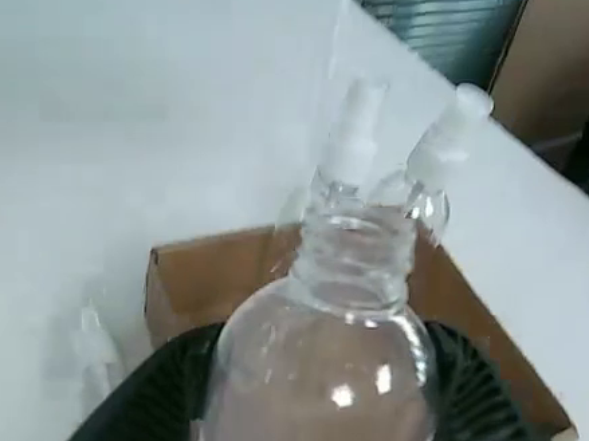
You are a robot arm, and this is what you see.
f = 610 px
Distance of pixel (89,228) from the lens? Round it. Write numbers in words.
thirty-seven centimetres
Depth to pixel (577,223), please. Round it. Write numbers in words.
forty-eight centimetres
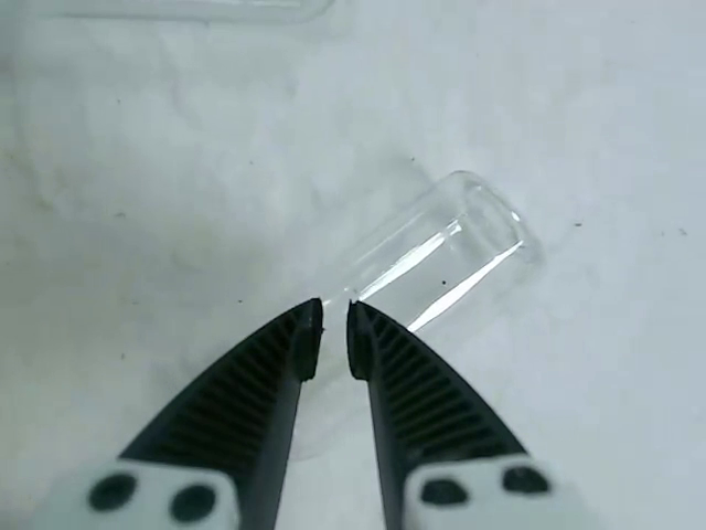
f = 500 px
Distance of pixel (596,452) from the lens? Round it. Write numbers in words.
twenty-one centimetres
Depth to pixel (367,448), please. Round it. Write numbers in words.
nineteen centimetres
